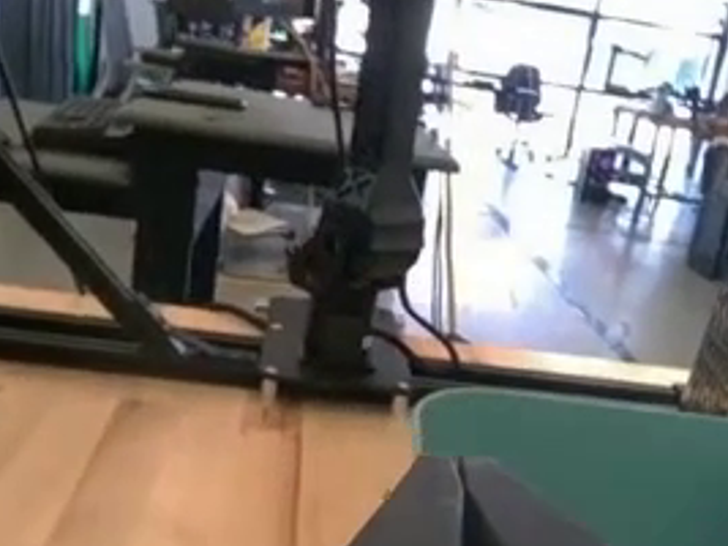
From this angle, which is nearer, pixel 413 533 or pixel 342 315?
pixel 413 533

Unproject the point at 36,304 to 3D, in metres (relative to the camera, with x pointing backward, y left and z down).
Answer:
(-0.785, 0.288, 0.029)

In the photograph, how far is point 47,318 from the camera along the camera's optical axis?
73.8 cm

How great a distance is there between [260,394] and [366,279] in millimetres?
124

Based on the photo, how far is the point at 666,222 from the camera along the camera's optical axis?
500.1cm

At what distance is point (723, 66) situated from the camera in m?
4.936

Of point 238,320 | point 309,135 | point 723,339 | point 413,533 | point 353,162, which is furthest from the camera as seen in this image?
point 309,135

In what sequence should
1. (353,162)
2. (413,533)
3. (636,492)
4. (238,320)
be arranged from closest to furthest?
1. (413,533)
2. (636,492)
3. (353,162)
4. (238,320)

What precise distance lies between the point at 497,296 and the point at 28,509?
318.8 cm

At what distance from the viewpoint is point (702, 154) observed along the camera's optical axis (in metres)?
4.824

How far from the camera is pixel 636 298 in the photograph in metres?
3.833

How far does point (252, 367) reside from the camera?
0.708m

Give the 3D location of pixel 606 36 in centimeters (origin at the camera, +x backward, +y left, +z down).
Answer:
(-497.1, -135.0, -129.9)

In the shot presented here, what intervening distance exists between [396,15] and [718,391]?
34.5 cm

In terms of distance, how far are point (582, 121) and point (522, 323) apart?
2.088m

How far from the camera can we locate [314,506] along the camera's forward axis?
1.793 feet

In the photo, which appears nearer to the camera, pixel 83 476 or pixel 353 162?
pixel 83 476

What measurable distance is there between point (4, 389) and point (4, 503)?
15.6 cm

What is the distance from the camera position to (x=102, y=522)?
0.499 meters

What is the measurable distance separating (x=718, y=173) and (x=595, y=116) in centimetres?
75.5

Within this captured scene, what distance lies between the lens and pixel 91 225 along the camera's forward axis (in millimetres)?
1160

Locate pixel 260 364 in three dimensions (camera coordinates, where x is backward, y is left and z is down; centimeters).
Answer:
(-70.8, 8.2, 7.4)

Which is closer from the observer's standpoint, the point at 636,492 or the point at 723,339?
the point at 636,492
